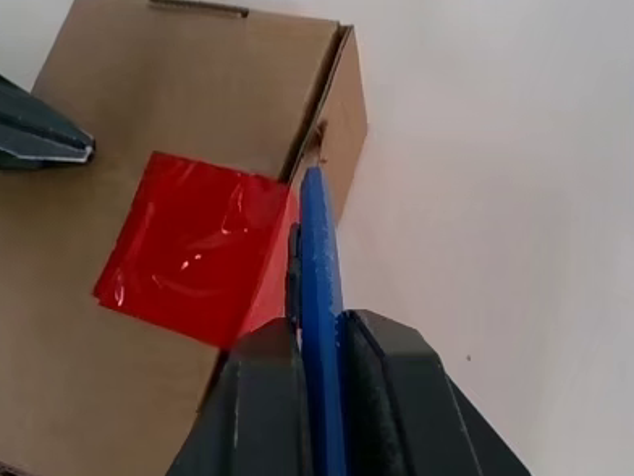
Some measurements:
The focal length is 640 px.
The estimated depth of the thin blue cutter at pixel (322,300) from the camera is 0.091 m.
The thin blue cutter at pixel (322,300) and pixel (204,266) are 0.066 m apart.
Seen from the camera, of pixel (329,78) and pixel (183,416) the further one is pixel (329,78).
In camera coordinates, pixel (204,266) has a depth of 0.151 m.
Checking pixel (169,13) against pixel (317,416), the one with less depth is pixel (317,416).
